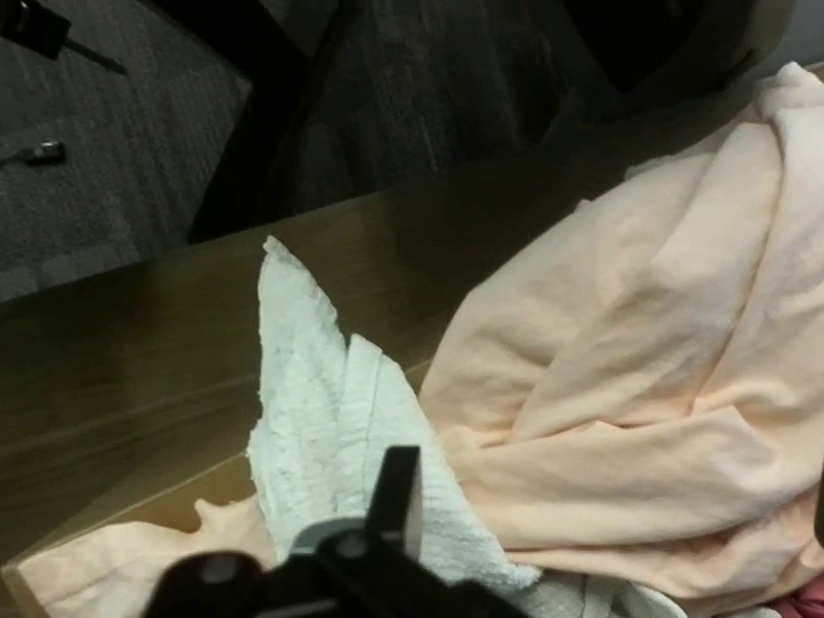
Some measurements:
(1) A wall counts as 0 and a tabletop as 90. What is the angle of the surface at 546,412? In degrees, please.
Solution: ~53°
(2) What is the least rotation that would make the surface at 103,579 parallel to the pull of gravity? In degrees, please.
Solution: ~55°
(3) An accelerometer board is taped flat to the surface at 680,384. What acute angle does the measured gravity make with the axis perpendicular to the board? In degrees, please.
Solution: ~15°
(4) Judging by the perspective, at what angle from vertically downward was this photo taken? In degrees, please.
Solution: ~6°
